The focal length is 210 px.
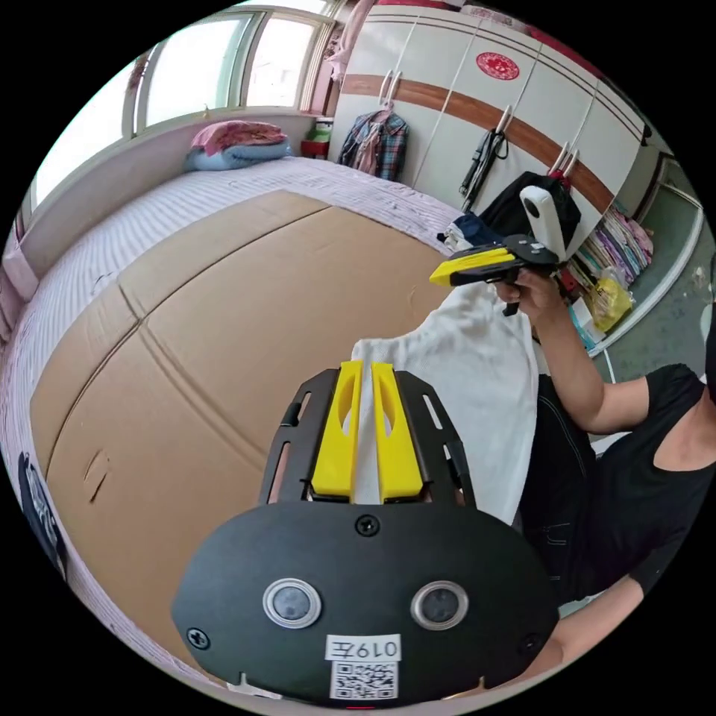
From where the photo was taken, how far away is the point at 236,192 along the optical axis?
26.78 inches

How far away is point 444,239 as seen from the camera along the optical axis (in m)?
0.698

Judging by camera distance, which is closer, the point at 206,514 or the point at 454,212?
the point at 206,514

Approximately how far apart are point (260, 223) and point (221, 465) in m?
0.666

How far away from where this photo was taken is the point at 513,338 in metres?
0.445

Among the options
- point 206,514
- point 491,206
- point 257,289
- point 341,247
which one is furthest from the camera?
point 491,206

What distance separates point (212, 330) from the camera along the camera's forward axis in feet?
1.080

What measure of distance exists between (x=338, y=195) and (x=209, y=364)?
0.932m

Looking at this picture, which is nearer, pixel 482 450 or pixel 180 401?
pixel 180 401

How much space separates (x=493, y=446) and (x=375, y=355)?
0.275 meters

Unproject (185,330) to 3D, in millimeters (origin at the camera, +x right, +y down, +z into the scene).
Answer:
(-335, -66, 316)

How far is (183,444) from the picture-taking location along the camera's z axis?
0.231 m

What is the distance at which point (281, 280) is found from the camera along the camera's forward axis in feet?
1.388

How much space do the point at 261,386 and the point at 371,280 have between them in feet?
1.141

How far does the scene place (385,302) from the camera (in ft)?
1.456

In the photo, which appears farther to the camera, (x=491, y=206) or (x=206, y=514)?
(x=491, y=206)

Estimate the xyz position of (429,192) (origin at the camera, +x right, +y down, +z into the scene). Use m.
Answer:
(0.736, -1.804, 1.697)

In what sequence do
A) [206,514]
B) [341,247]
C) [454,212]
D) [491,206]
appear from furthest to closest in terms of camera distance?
[491,206]
[454,212]
[341,247]
[206,514]

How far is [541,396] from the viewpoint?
0.371 metres

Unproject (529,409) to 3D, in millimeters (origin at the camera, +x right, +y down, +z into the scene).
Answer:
(351, 92, 346)

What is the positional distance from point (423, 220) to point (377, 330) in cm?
79.2

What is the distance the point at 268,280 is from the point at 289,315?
11.9 cm

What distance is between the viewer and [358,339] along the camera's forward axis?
0.379 meters
